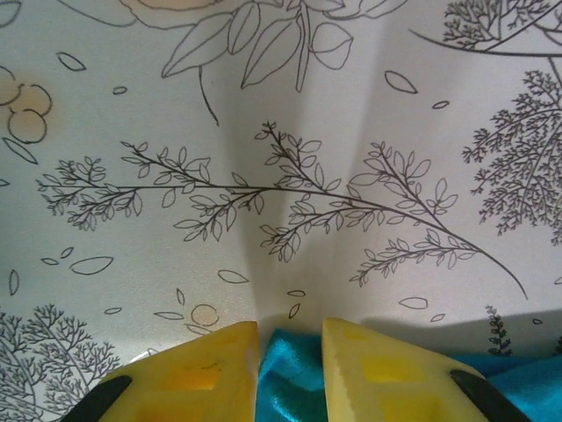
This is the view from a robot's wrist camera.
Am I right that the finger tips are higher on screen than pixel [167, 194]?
No
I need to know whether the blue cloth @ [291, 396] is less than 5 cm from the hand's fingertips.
Yes
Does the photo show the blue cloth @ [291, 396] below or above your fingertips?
Below
